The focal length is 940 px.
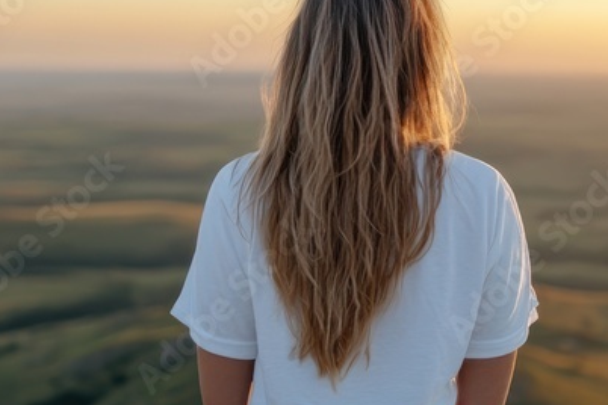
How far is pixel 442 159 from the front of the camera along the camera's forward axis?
3.08 meters

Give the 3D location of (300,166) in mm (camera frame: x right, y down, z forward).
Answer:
(-8, -110, 3057)

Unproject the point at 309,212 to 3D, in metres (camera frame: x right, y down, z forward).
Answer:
(0.02, 0.03, 2.97)

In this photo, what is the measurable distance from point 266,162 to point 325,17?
499 mm

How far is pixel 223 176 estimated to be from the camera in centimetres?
323

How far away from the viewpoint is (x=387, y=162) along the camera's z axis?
299 centimetres

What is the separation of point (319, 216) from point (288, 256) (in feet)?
0.61

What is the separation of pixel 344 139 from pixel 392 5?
0.46 meters

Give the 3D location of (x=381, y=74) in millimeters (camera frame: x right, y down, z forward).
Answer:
(251, -401, 3041)

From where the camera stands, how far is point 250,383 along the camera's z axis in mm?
3468

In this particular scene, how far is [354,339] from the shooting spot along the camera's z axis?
3.00 metres

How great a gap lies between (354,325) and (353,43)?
2.94 ft

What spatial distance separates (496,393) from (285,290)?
0.96 meters

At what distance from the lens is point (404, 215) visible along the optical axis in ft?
9.78

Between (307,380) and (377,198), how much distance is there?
657mm

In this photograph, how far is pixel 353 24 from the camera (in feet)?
10.1

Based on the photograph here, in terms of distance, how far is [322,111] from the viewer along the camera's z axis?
3026mm

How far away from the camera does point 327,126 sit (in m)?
3.01
